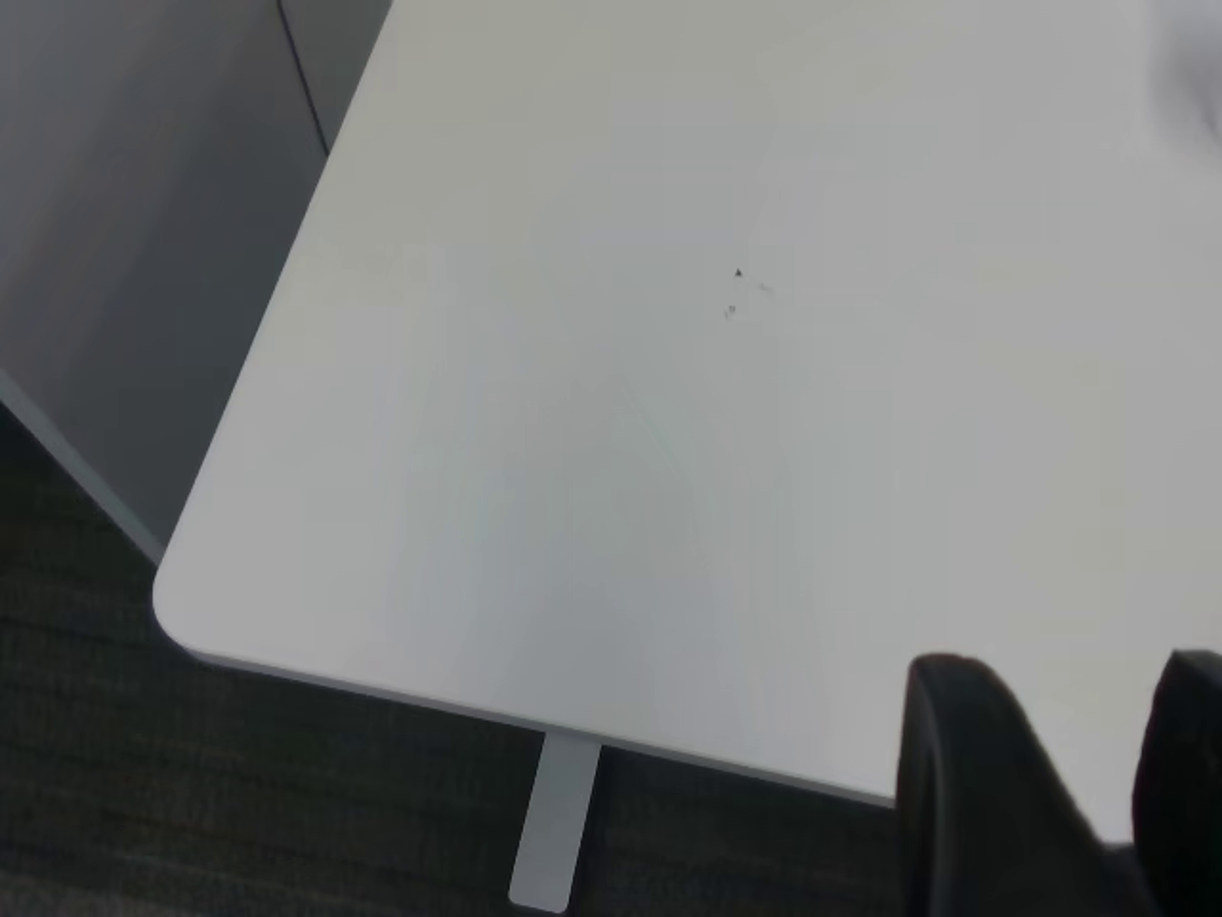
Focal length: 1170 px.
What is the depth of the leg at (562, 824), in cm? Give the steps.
Physical size ~ 6.5 cm
Opposite edges: (528, 817), (582, 829)
Size in pixels = sqrt((582 - 528)**2 + (829 - 817)**2) = 55 px
Depth = focal length * physical size / size in pixels = 1170 * 6.5 / 55 = 138.3 cm
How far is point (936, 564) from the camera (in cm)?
50.5
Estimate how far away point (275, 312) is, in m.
0.57
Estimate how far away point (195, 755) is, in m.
1.44
